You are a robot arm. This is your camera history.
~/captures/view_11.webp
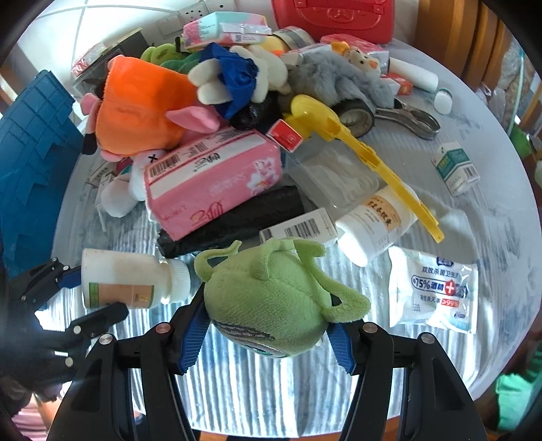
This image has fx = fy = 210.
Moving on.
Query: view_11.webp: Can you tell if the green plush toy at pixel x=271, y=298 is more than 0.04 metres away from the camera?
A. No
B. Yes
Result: B. Yes
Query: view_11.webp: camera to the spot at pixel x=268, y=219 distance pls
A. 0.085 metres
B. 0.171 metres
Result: B. 0.171 metres
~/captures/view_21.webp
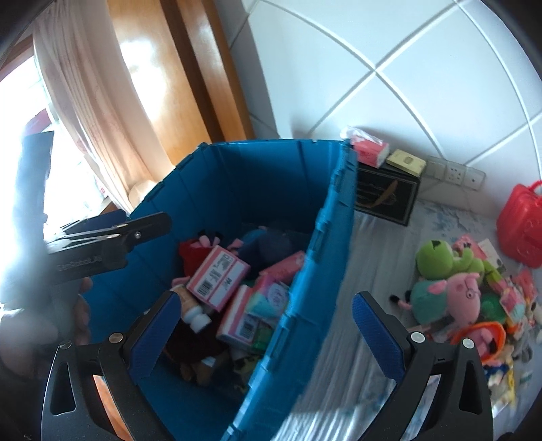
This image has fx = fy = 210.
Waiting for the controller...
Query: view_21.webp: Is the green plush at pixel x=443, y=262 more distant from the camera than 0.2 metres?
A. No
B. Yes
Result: B. Yes
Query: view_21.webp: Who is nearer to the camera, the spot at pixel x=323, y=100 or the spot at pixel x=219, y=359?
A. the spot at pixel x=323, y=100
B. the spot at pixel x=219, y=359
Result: B. the spot at pixel x=219, y=359
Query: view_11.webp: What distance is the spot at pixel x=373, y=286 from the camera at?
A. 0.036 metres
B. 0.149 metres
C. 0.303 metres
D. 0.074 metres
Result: B. 0.149 metres
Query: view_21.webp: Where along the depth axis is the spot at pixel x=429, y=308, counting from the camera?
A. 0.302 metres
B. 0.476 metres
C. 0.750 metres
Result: A. 0.302 metres
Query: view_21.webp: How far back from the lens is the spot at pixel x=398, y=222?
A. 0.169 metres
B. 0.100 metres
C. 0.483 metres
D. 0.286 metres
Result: C. 0.483 metres
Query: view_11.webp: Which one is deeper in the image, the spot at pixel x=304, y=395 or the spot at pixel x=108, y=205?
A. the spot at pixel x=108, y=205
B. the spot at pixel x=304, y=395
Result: A. the spot at pixel x=108, y=205
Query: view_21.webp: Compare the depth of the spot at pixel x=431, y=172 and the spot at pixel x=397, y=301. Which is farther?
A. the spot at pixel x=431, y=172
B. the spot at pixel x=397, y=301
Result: A. the spot at pixel x=431, y=172
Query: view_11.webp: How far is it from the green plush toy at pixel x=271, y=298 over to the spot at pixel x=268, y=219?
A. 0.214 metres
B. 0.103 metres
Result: B. 0.103 metres
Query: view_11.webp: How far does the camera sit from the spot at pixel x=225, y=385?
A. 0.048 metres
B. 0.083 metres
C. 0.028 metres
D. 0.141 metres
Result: D. 0.141 metres
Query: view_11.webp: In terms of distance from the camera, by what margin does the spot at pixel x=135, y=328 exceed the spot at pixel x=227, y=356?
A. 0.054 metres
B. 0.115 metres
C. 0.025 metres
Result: C. 0.025 metres
